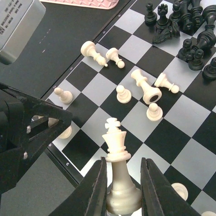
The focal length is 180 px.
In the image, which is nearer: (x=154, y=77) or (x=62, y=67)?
(x=154, y=77)

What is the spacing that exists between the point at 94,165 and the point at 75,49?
0.695 feet

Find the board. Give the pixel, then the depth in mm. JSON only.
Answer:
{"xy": [201, 148], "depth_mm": 152}

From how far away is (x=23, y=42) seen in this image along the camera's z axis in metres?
0.101

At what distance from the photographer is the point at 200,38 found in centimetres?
17.3

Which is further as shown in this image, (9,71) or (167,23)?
(9,71)

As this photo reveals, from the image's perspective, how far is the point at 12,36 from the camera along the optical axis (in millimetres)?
96

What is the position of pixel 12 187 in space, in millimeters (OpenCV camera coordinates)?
(-54, 45, 102)

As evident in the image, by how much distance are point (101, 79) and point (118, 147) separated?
0.431ft

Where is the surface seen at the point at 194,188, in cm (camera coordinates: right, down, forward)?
(7.3, 6.8, 14.4)

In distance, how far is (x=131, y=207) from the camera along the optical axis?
0.263 ft

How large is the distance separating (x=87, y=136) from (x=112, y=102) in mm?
46

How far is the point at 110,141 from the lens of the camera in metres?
0.091

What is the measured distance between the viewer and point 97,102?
0.657ft

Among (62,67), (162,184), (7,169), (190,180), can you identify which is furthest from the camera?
(62,67)

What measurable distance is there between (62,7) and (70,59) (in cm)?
11.2

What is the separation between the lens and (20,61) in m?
0.285

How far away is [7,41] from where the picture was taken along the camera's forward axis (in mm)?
95

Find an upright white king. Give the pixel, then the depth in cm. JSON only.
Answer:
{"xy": [119, 146], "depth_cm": 9.0}
